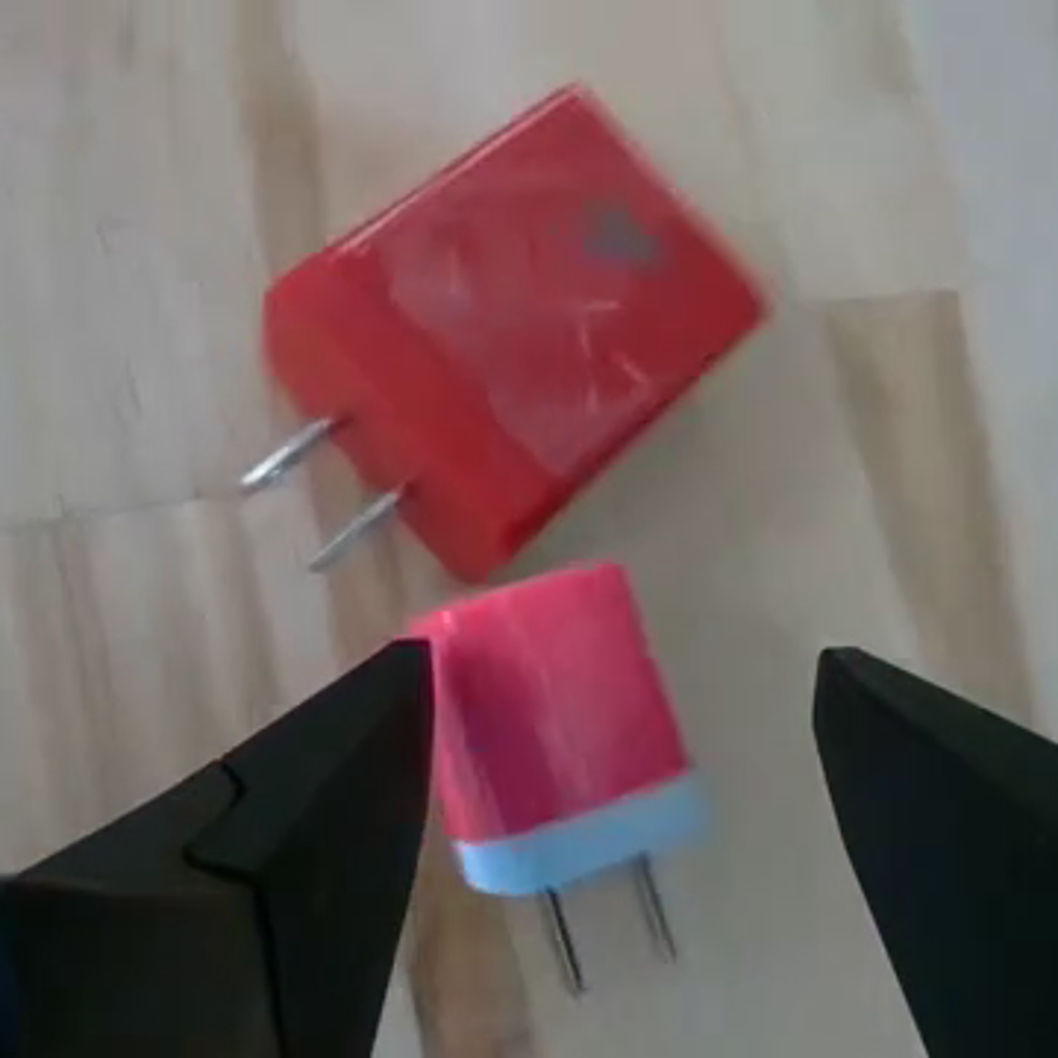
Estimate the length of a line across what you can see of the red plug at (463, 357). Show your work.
Actual size ≈ 5.8 cm
Opposite edges: (348, 458), (663, 184)
Apparent size = √((663 − 348)² + (458 − 184)²) = 417 px
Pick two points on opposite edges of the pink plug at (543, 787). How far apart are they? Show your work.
Actual size ≈ 3.0 cm
Opposite edges: (444, 822), (680, 741)
Apparent size = √((680 − 444)² + (822 − 741)²) = 250 px
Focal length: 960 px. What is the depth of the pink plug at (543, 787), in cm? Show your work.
Depth = focal length × actual size ÷ apparent size = 960 × 3.0 ÷ 250 = 11.5 cm
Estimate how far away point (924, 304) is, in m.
0.18
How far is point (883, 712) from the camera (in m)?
0.09
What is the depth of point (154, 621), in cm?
12.7
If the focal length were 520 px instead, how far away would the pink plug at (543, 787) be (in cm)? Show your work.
Depth = focal length × actual size ÷ apparent size = 520 × 3.0 ÷ 250 = 6.2 cm
